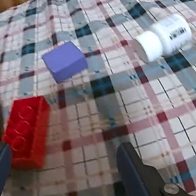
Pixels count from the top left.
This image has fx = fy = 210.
Out of the white bottle near (164, 37) and the red brick near (27, 134), which is closer in?
=> the red brick
Please tell me the depth of the purple cube near (65, 61) as seen from the camera. No need to be exact.
=> 21 cm
How far off is the spot at pixel (116, 61) from whoever took this picture? No need to be exact.
=> 22 cm
Say which is nearer to the lens: the spot at pixel (137, 68) or the spot at pixel (180, 6).
=> the spot at pixel (137, 68)
The spot at pixel (33, 8) further away than the spot at pixel (58, 114)? Yes or no?
=> yes
The spot at pixel (172, 172) is how far from the camera? No need to be exact.
=> 14 cm
